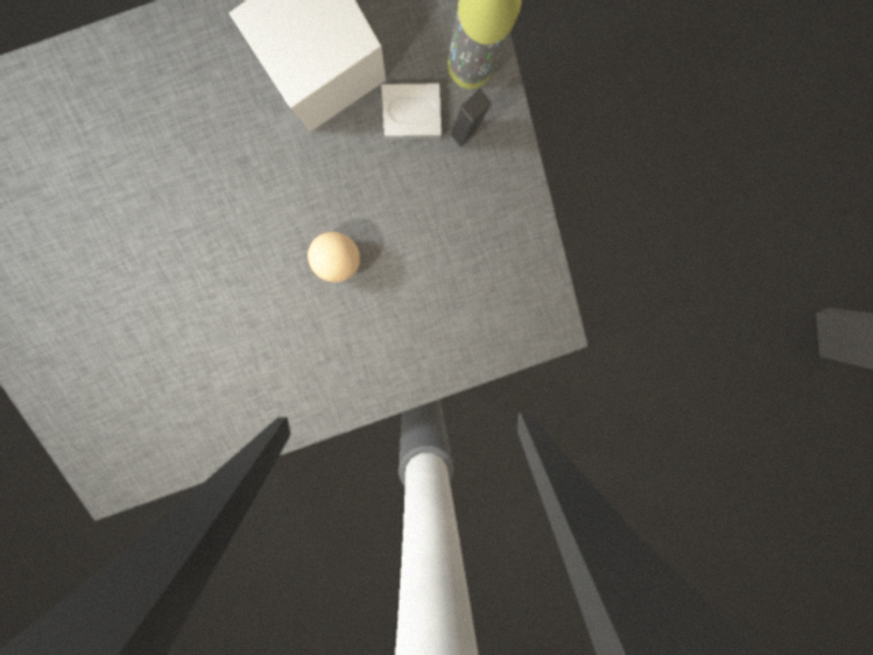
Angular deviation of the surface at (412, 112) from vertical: 90 degrees
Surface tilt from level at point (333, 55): 0 degrees
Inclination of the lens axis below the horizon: 77 degrees
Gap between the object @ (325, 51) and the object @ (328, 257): 13.5 cm
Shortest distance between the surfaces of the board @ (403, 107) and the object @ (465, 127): 1.4 cm
